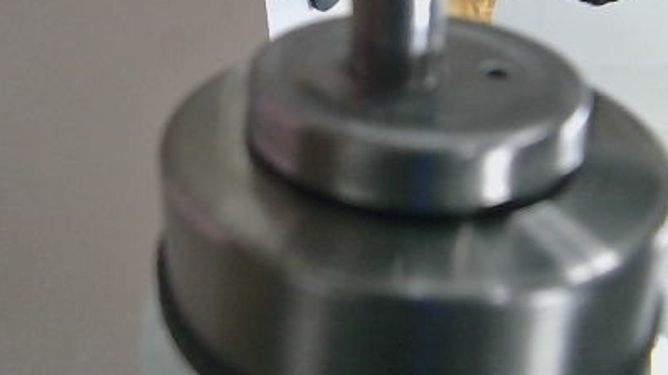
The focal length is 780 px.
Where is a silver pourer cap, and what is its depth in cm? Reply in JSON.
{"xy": [413, 276], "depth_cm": 13.7}
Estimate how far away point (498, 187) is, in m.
0.147
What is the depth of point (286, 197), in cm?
15.4
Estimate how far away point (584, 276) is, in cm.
14.2
